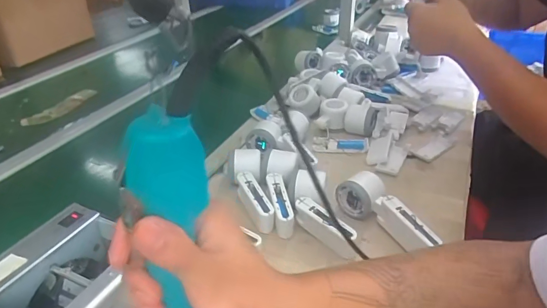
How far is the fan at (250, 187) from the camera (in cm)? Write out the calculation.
Opposite edges: (240, 149), (260, 232)
Actual size ≈ 13.4 cm
Size in the image = √((260 - 240)² + (232 - 149)²) = 85 px
Focal length ≈ 390 px
Distance from the camera = focal length · actual size / size in the image = 390 · 13.4 / 85 = 61.5 cm
